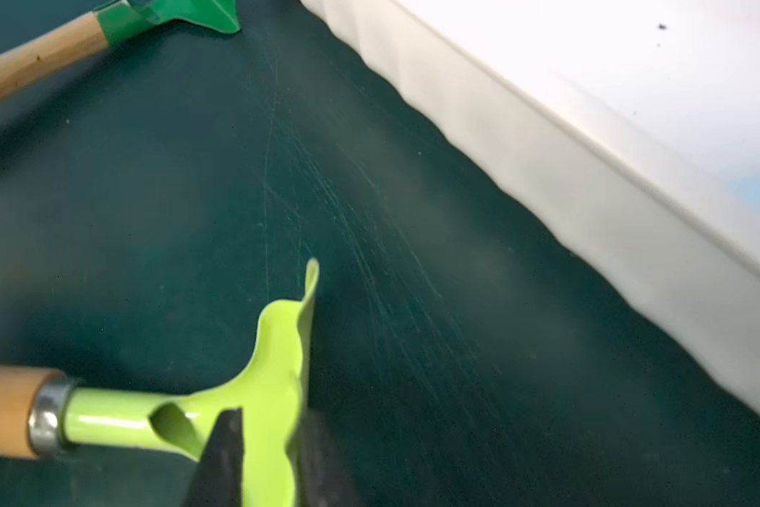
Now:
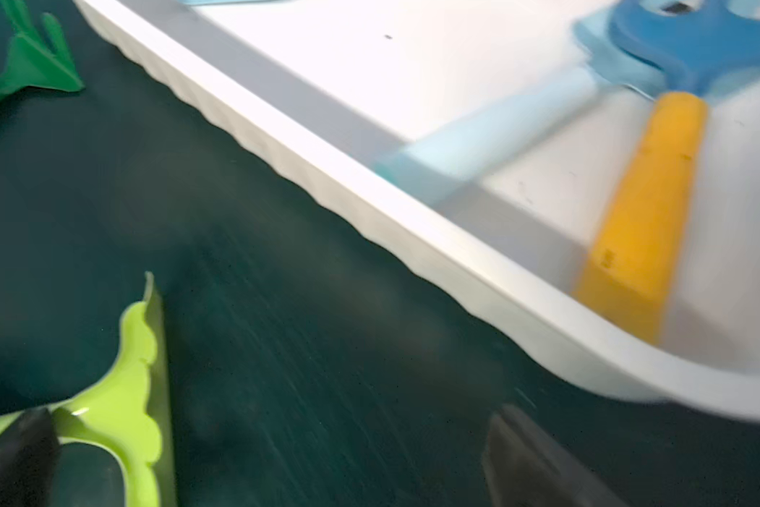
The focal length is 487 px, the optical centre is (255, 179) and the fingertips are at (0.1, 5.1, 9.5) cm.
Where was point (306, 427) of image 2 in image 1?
out of view
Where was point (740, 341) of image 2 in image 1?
out of view
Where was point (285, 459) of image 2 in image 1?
out of view
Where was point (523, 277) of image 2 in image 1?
out of view
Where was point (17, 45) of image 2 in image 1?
out of view
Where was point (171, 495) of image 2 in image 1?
out of view
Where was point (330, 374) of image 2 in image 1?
[549, 488]
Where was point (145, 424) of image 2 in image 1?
[280, 467]
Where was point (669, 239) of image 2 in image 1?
out of view
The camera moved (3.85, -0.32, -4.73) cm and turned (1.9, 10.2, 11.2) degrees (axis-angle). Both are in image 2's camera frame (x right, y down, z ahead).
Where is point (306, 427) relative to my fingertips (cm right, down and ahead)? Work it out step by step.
In image 1: out of view, so can't triangulate
Depth ≈ 17.8 cm
Right of the camera ≈ 1.9 cm
Down from the camera ≈ 8.5 cm
From the fingertips = (right, down, depth) − fingertips = (1.9, 8.5, 17.8) − (0.1, 5.1, 9.5) = (1.8, 3.4, 8.3) cm
Would the fingertips close on that exact spot? no
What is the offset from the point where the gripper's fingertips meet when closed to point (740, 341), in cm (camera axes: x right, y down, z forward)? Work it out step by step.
In image 1: out of view, so can't triangulate
Depth ≈ 16.8 cm
Right of the camera ≈ 16.8 cm
Down from the camera ≈ 5.3 cm
From the fingertips = (right, down, depth) − fingertips = (16.8, 5.3, 16.8) − (0.1, 5.1, 9.5) = (16.7, 0.2, 7.3) cm
Would the fingertips close on that exact spot? no
